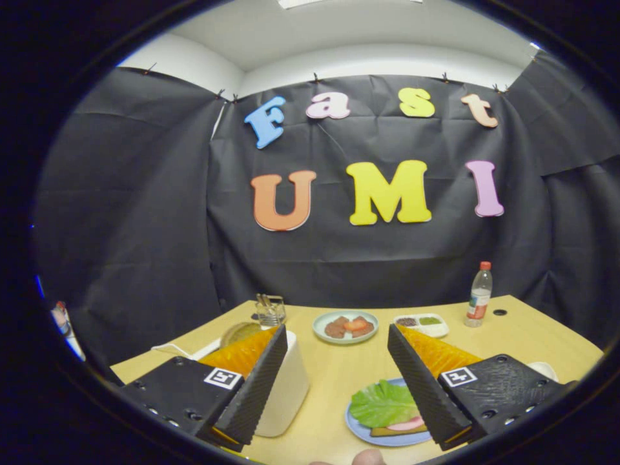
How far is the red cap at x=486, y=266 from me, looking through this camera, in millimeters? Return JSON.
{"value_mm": 413}

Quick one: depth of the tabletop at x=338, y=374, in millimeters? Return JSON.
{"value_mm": 361}

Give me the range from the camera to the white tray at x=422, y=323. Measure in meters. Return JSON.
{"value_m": 0.516}

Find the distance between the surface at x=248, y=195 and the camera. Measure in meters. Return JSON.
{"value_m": 1.009}

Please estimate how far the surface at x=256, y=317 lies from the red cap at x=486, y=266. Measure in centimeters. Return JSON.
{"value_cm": 79.2}

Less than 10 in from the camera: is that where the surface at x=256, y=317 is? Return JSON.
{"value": false}

